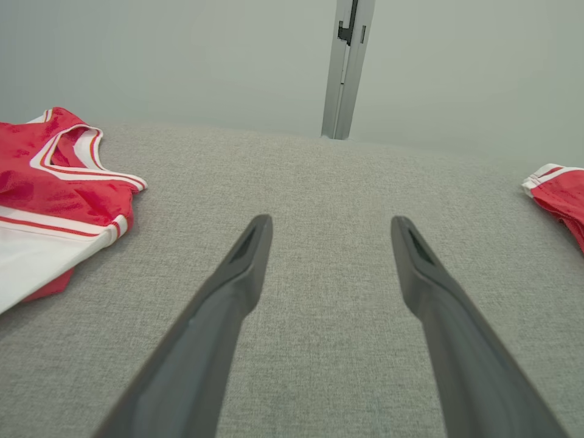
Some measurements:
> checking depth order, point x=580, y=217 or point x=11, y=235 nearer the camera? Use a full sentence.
Of point x=580, y=217 and point x=11, y=235, the shallower in depth is point x=11, y=235.
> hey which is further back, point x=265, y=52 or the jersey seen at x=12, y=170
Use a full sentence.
Measured from the camera, the farther of point x=265, y=52 and the jersey seen at x=12, y=170 is point x=265, y=52.
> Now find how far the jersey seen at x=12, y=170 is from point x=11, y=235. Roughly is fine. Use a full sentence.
The straight-line distance between point x=11, y=235 and the jersey seen at x=12, y=170 is 5 cm.
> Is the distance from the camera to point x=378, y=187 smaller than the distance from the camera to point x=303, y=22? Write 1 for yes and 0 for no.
1
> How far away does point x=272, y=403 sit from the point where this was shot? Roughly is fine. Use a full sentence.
Point x=272, y=403 appears at a camera distance of 16 cm.
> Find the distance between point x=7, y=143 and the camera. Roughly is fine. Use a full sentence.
Relative to the camera, point x=7, y=143 sits at a depth of 31 cm.
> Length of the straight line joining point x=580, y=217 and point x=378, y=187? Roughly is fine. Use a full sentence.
Between point x=580, y=217 and point x=378, y=187, the distance is 20 cm.
